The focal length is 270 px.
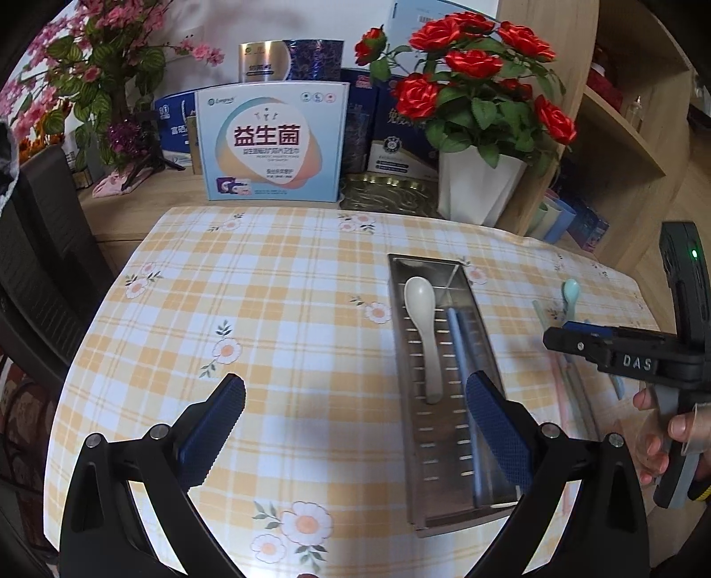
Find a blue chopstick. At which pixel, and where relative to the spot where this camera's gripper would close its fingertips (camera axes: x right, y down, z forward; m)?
(458,351), offset (0.115, 0.027, 0.149)

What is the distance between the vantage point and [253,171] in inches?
17.95

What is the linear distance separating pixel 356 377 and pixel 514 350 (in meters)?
0.202

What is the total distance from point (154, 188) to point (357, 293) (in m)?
0.619

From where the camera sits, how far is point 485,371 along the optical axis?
238mm

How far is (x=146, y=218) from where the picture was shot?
0.445m

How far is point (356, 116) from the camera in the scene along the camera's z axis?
0.491m

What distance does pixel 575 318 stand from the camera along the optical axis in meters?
0.351

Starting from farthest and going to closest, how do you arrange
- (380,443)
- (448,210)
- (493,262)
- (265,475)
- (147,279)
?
(448,210) → (493,262) → (147,279) → (380,443) → (265,475)

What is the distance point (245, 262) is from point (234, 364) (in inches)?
5.92

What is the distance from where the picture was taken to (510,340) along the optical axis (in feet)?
0.994

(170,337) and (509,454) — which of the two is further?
(170,337)

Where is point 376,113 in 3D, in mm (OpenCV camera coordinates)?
(53, -421, 531)

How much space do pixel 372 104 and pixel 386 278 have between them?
1.457ft

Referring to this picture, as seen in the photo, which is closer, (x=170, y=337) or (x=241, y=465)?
(x=241, y=465)

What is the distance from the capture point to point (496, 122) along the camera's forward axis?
25.6 centimetres

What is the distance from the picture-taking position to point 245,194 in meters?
0.492

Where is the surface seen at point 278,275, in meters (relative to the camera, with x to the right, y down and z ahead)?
(-0.093, -0.025, 0.329)
